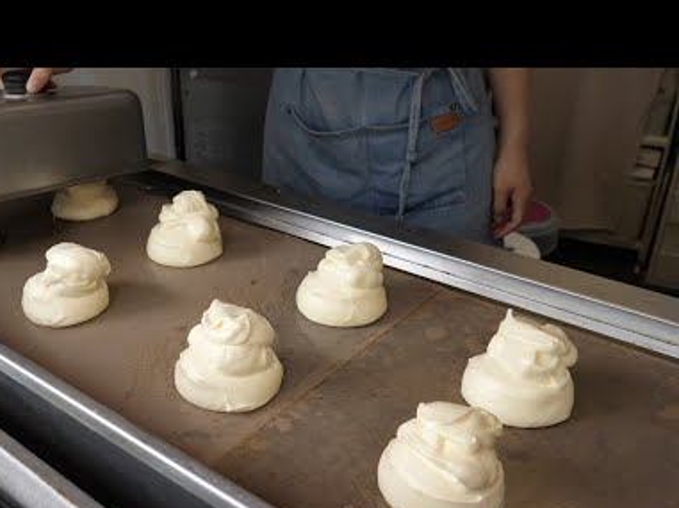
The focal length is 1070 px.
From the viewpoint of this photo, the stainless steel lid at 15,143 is 151.6 cm away.
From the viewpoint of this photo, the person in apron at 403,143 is 177.4 cm away.
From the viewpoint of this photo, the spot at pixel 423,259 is 152.3 cm away.
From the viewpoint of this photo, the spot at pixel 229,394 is 132.2 cm away.
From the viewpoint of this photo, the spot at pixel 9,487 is 116.6 cm away.
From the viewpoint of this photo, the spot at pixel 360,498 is 122.9 cm away.
